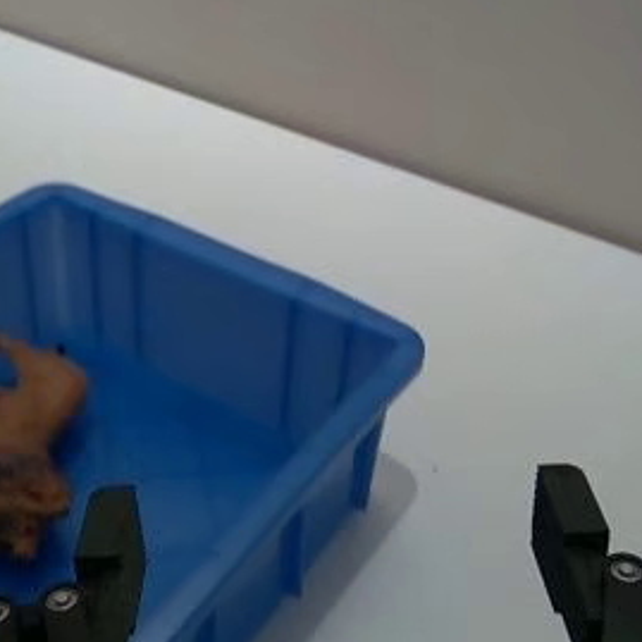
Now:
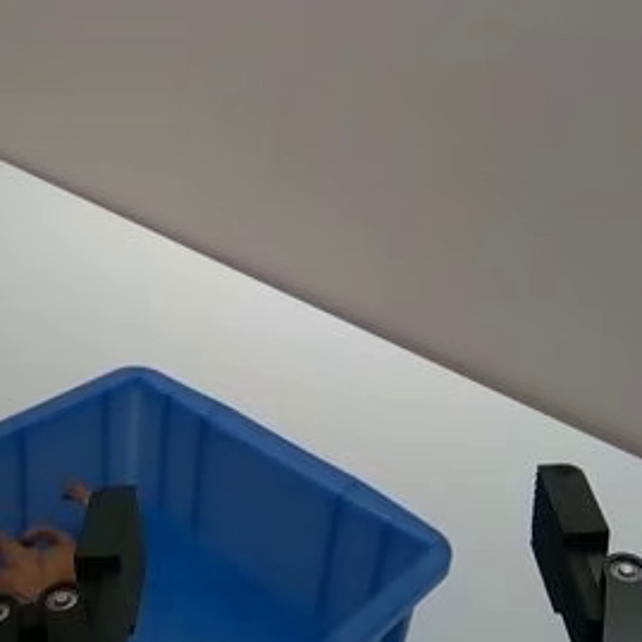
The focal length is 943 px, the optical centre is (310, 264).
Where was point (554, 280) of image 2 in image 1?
[500, 56]
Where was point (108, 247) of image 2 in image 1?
[7, 67]
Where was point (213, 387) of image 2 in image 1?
[142, 205]
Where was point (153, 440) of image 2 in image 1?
[82, 261]
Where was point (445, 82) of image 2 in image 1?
out of view
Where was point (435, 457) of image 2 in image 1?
[388, 254]
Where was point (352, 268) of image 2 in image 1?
[278, 66]
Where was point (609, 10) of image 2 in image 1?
out of view
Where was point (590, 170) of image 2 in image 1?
out of view
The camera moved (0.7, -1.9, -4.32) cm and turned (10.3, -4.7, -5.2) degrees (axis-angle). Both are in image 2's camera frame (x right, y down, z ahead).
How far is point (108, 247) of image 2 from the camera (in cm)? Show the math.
Match in image 1: (7, 67)
Lens distortion: small
Corrected for the turn = (7, 67) rotated by (-10.3, 4.7, 5.2) degrees = (107, 220)
Parallax in y = 220 - 247 = -27 px
Pixels from centre = 220 - 264 = -44 px
Depth = (focal length · move down - pixels from centre · move ahead) / parallax = (943 · (-1.9) - (-44) · (-4.32)) / (-27) = (-1791.7 - 190.08) / (-27) = -1981.78 / (-27) = 73.4 cm
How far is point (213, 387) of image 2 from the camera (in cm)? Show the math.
Match in image 1: (142, 205)
Lens distortion: small
Corrected for the turn = (142, 205) rotated by (-10.3, 4.7, 5.2) degrees = (219, 363)
Parallax in y = 363 - 387 = -24 px
Pixels from centre = 363 - 264 = 99 px
Depth = (focal length · move down - pixels from centre · move ahead) / parallax = (943 · (-1.9) - 99 · (-4.32)) / (-24) = (-1791.7 - (-427.68)) / (-24) = -1364.02 / (-24) = 56.8 cm
